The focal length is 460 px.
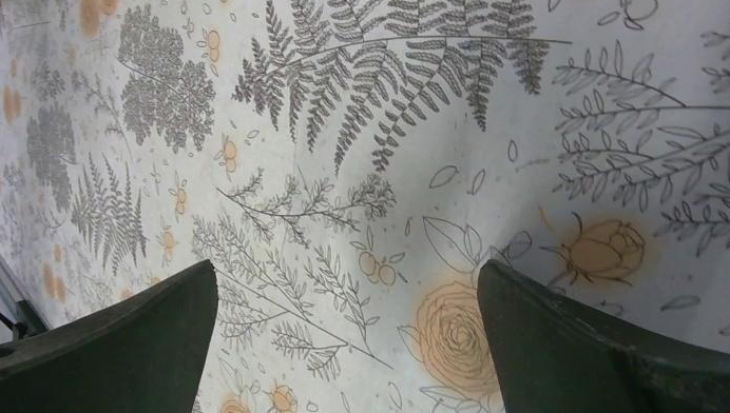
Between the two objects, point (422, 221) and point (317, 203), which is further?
point (317, 203)

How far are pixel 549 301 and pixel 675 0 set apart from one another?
81 mm

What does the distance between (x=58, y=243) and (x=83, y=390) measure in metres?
0.460

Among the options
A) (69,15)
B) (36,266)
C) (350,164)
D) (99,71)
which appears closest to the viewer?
(350,164)

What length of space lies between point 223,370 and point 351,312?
0.388 feet

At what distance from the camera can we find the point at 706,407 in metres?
0.055

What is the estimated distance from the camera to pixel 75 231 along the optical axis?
1.349ft

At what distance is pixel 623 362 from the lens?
2.81 inches

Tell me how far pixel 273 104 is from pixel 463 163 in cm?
10.2

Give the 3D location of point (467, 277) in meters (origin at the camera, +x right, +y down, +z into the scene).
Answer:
(0.035, 0.025, 0.158)

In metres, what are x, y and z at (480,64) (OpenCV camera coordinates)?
(0.037, -0.045, 0.148)

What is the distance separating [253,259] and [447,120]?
0.130 meters

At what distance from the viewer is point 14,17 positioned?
0.473 meters

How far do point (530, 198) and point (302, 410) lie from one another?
0.507ft

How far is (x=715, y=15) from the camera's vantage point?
4.33 inches

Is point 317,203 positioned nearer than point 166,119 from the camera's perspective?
Yes

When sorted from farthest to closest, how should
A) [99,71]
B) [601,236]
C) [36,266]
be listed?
[36,266] > [99,71] > [601,236]

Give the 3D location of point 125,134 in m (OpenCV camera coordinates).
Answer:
(-0.173, -0.052, 0.322)

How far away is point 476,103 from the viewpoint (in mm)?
150

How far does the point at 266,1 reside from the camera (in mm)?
212

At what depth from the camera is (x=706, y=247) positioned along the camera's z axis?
4.52 inches

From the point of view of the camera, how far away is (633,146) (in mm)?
123

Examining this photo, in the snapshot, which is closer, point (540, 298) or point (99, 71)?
point (540, 298)
